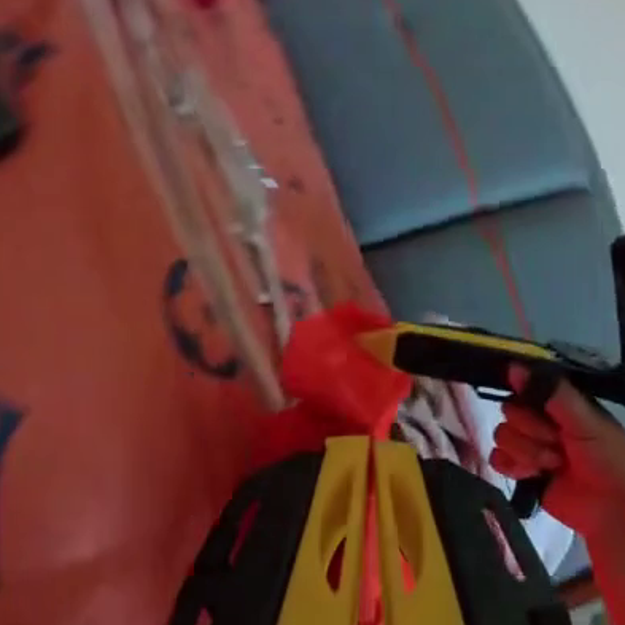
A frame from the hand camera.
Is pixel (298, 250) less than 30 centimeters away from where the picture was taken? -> No.
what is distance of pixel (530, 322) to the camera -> About 77.3 centimeters from the camera.
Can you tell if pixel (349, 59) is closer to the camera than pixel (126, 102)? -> No.
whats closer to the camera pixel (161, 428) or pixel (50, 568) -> Pixel (50, 568) is nearer.
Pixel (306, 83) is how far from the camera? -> Somewhere near 83.4 centimeters.
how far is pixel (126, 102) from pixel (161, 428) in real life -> roughly 17.5 centimeters
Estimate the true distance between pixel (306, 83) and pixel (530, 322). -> They're about 61.4 centimeters apart.
